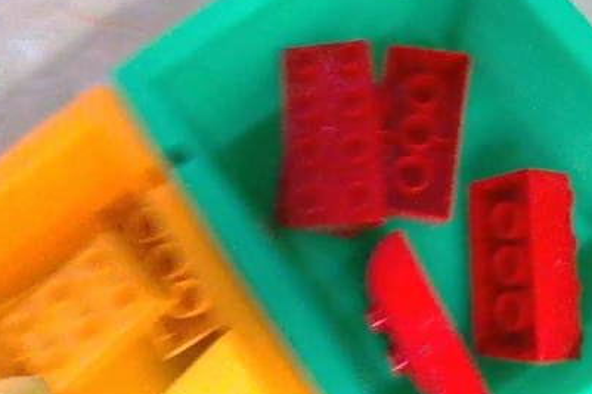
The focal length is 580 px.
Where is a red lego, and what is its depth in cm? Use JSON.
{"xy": [527, 310], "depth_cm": 19.1}
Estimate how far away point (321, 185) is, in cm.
19.2
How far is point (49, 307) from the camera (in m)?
0.196
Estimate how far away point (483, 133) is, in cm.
23.3
